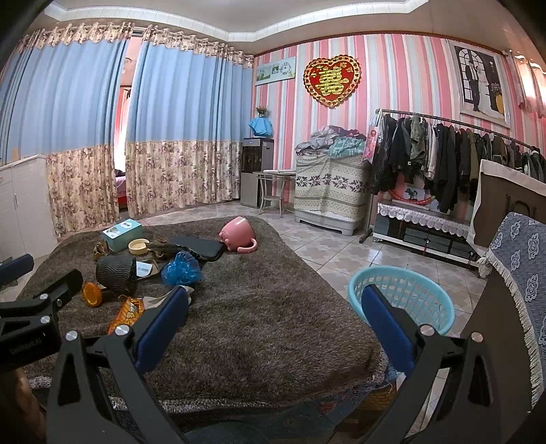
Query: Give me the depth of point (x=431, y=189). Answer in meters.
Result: 1.712
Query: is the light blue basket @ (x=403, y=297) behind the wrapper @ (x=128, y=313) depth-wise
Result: yes
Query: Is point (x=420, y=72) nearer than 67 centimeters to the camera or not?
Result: no
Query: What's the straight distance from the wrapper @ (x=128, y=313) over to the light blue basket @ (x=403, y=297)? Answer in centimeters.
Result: 60.2
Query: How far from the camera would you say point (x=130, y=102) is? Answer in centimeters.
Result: 172.2
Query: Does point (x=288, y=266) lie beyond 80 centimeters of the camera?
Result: no
